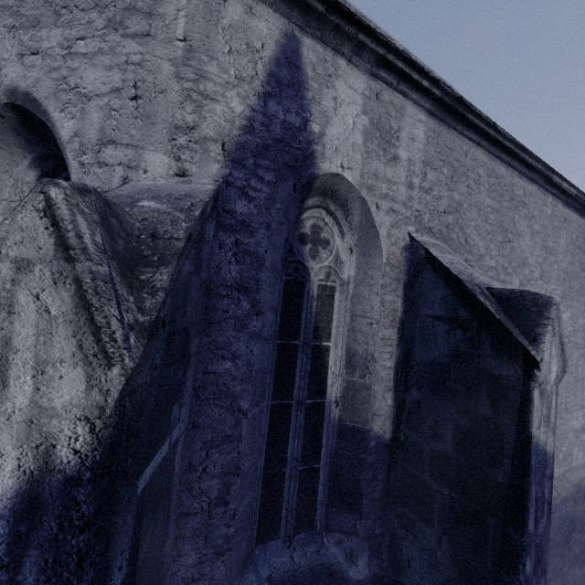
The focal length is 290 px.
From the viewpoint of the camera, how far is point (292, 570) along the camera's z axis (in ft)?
8.89

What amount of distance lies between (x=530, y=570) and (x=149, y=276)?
339 cm

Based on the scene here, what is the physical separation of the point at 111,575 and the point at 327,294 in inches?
96.7

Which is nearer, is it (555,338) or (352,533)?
(555,338)

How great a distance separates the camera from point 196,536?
7.06 feet

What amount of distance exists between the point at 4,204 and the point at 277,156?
8.04 feet

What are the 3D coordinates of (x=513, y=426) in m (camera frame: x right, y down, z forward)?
(1.76, 1.06, 2.33)

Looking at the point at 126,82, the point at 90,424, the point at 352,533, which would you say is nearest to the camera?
the point at 90,424

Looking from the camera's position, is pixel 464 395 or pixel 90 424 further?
pixel 464 395

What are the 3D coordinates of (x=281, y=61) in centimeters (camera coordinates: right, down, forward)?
(-9, -195, 247)

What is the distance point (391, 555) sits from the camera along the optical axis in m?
3.03

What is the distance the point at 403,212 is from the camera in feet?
10.6

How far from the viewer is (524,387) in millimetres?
2299

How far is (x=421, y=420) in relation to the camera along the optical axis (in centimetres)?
296

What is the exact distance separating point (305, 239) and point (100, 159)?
1778 mm

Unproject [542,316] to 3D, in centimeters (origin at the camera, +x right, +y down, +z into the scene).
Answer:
(201, 20, 236)

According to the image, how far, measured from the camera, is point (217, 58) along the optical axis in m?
2.20

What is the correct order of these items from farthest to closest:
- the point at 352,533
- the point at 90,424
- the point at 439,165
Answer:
1. the point at 439,165
2. the point at 352,533
3. the point at 90,424

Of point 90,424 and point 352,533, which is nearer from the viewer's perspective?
point 90,424

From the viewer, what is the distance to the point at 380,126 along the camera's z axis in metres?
3.05

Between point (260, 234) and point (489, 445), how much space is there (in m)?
2.59

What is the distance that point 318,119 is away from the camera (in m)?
2.66

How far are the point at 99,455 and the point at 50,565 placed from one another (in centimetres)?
34
